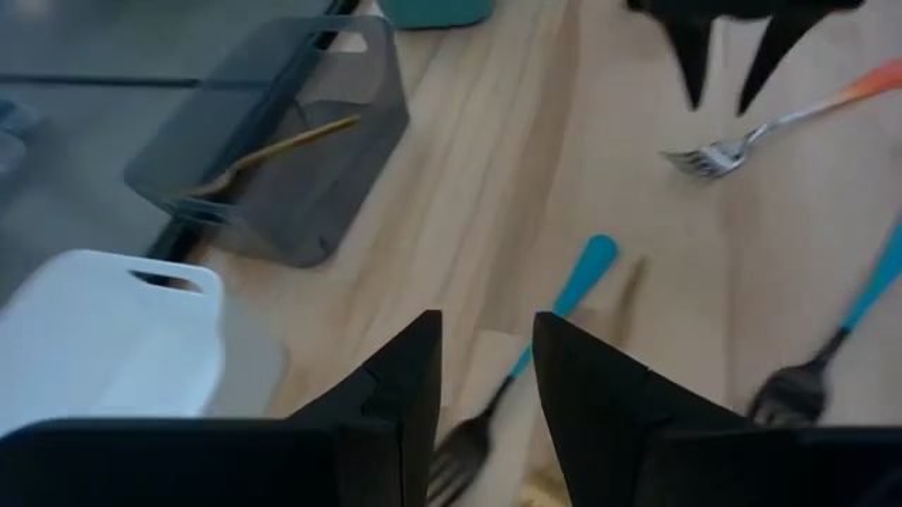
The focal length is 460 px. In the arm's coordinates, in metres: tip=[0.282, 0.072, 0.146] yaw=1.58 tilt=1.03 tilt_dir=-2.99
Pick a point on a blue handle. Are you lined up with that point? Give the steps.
Blue handle: at (599, 252)
Where the gripper would land if lowered vertically: (544, 480)
Error right in the image ≈ 0.051 m
Error up in the image ≈ 0.129 m
Image right, in the arm's axes = (cos(yaw), sin(yaw)) = (cos(1.58), sin(1.58)) = (-0.009, 1.000)
Image up, in the arm's axes = (-sin(yaw), cos(yaw)) = (-1.000, -0.009)
Move = error right * image right + error up * image up = 0.051 * (-0.009, 1.000) + 0.129 * (-1.000, -0.009) = (-0.129, 0.050) m
New position = tip + move = (0.282, 0.072) + (-0.129, 0.050) = (0.153, 0.122) m
Distance to move = sqrt((-0.129)^2 + 0.050^2) = 0.138 m
Lined up (within 0.02 m)? 0.138 >= 0.02, so no
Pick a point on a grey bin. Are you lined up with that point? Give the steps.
Grey bin: at (286, 86)
Where the gripper would land if lowered vertically: (544, 480)
Error right in the image ≈ -0.202 m
Error up in the image ≈ 0.350 m
Image right, in the arm's axes = (cos(yaw), sin(yaw)) = (cos(1.58), sin(1.58)) = (-0.009, 1.000)
Image up, in the arm's axes = (-sin(yaw), cos(yaw)) = (-1.000, -0.009)
Move = error right * image right + error up * image up = -0.202 * (-0.009, 1.000) + 0.350 * (-1.000, -0.009) = (-0.348, -0.205) m
New position = tip + move = (0.282, 0.072) + (-0.348, -0.205) = (-0.066, -0.133) m
Distance to move = sqrt((-0.348)^2 + (-0.205)^2) = 0.404 m
Lined up (within 0.02 m)? 0.404 >= 0.02, so no
